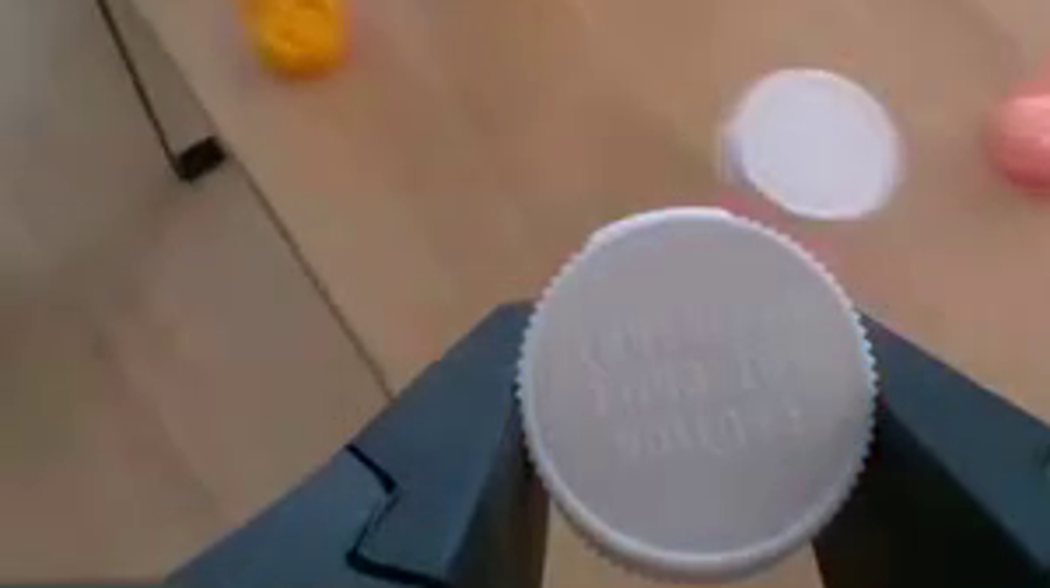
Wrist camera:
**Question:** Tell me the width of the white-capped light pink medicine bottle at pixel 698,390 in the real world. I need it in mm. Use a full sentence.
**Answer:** The span of the white-capped light pink medicine bottle at pixel 698,390 from edge to edge is 26 mm.

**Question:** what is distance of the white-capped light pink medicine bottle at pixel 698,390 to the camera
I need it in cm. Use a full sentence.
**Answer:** The camera sees the white-capped light pink medicine bottle at pixel 698,390 at a depth of 8.1 cm.

